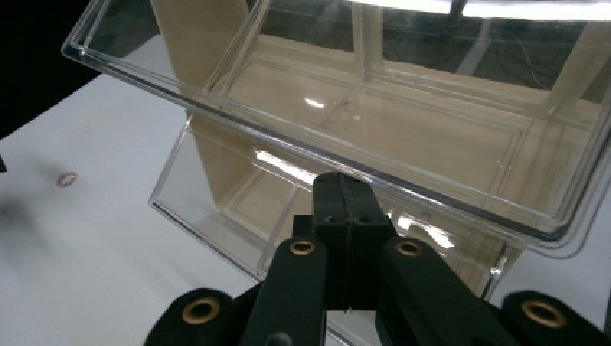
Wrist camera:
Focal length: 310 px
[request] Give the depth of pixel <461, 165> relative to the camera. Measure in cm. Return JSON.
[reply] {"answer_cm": 18.3}
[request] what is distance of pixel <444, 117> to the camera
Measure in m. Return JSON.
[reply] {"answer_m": 0.203}
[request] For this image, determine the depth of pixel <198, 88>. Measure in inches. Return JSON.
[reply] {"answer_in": 10.5}
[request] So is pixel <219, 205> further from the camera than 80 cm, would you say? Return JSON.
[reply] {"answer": false}
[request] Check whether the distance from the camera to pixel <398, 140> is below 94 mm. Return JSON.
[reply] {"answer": false}
